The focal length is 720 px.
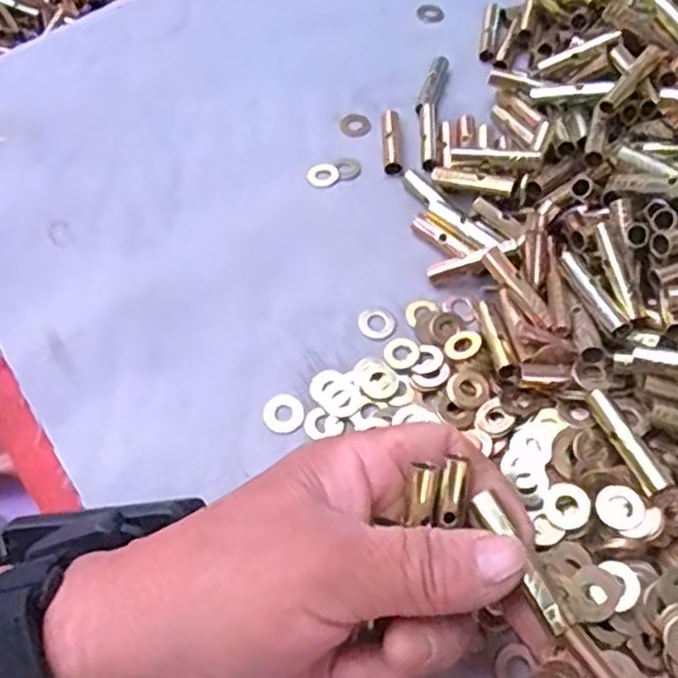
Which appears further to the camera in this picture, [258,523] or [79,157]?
[79,157]

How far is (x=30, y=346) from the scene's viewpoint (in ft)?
1.055

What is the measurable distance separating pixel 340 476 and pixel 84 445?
0.449 ft

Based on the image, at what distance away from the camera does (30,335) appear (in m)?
0.324

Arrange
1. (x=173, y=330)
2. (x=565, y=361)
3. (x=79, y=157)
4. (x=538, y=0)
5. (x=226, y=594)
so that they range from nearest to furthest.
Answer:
(x=226, y=594), (x=565, y=361), (x=173, y=330), (x=79, y=157), (x=538, y=0)

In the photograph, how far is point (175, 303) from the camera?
13.11 inches

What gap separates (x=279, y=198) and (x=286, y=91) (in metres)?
0.083

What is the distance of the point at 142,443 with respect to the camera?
11.92 inches

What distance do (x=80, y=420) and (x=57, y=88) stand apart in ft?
0.684

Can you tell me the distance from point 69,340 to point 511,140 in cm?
23.8

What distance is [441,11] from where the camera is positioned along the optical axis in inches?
17.62

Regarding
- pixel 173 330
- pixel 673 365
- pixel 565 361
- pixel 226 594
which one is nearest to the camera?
pixel 226 594

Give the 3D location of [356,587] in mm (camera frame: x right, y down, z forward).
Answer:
(5, 66, 194)

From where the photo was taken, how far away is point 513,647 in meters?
0.262

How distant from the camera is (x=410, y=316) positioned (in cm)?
33.3

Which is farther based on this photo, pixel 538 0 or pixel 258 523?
pixel 538 0

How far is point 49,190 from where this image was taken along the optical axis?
14.24 inches

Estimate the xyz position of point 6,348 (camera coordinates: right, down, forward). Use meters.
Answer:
(-0.148, 0.004, 0.322)

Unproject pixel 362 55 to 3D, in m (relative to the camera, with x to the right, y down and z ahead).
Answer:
(0.014, -0.168, 0.423)

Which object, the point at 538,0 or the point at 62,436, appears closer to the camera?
the point at 62,436

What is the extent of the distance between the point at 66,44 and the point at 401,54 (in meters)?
0.203

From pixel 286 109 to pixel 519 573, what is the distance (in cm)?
29.2

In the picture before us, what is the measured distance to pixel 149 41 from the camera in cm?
43.5
